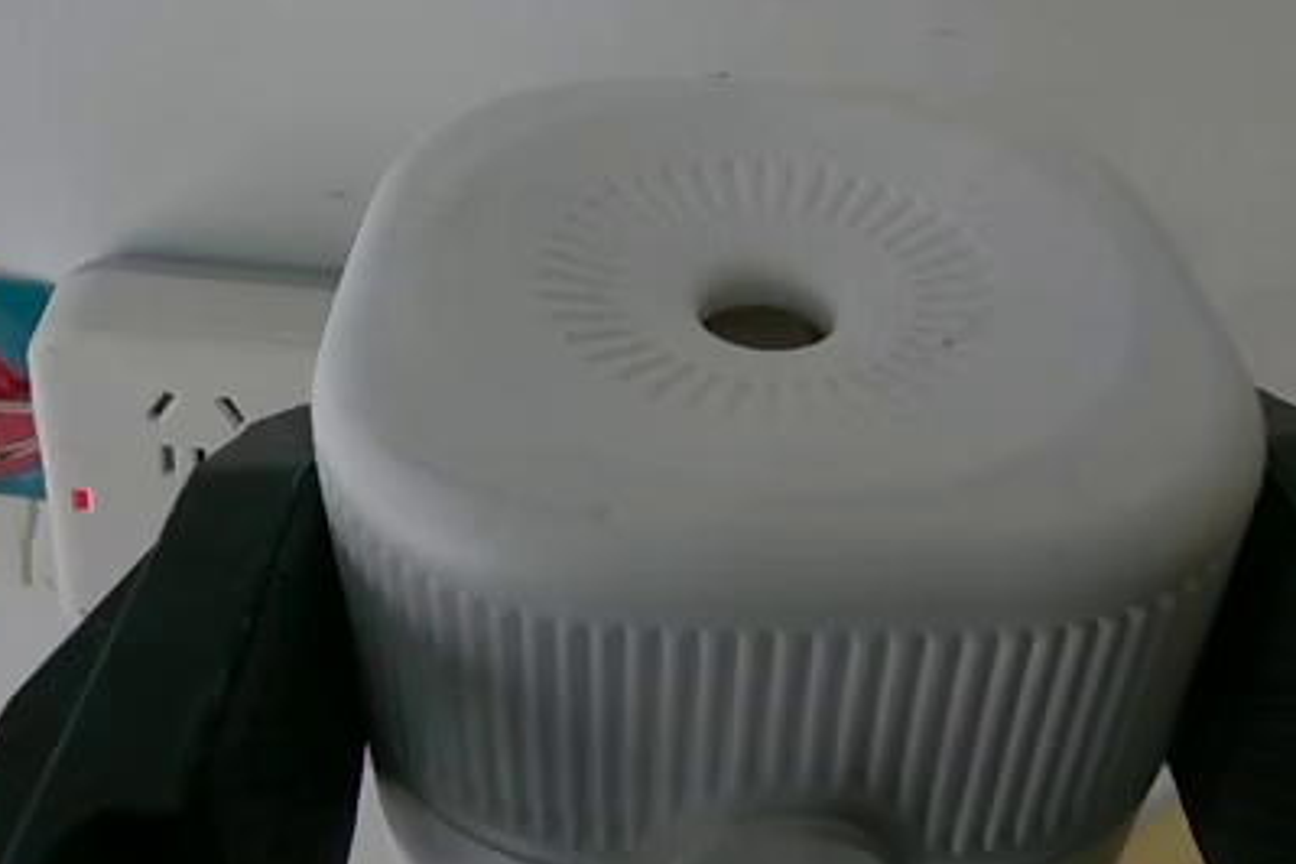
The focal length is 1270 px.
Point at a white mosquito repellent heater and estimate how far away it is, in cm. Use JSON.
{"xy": [794, 443], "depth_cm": 6.8}
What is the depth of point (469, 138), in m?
0.095
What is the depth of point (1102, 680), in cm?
6.8
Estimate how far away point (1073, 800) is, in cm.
7.4
